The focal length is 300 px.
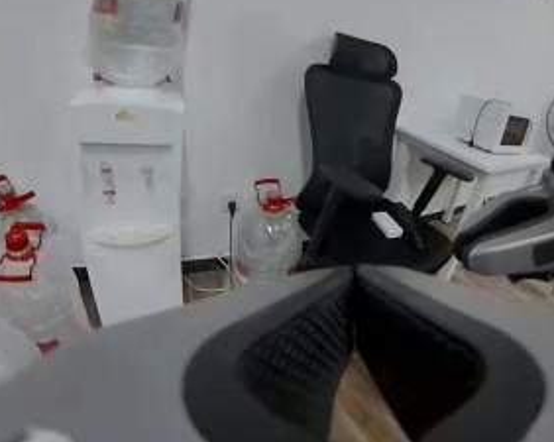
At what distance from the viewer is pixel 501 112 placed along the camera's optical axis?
43.76 inches

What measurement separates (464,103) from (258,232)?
4.109 ft

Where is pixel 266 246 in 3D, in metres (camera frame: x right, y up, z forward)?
(-0.039, -0.093, 1.118)

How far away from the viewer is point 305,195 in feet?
3.907

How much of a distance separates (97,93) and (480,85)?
84.14 inches

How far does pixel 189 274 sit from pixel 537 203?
1412mm

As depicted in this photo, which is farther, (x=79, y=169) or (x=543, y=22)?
(x=543, y=22)

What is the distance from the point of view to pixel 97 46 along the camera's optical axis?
656 millimetres

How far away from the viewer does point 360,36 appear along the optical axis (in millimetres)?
1095

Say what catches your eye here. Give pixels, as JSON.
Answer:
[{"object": "water dispenser", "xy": [134, 199]}]

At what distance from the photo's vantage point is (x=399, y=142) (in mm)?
1471

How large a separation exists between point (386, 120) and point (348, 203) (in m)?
0.420

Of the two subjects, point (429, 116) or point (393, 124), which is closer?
point (393, 124)

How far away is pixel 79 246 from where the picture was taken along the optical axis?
3.877 ft

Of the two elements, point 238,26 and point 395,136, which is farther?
point 395,136

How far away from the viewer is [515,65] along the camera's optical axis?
161.7 cm

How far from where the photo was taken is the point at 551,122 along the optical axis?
240.3cm

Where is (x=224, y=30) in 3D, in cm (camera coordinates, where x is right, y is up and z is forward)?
(-21.5, 66.0, 91.9)
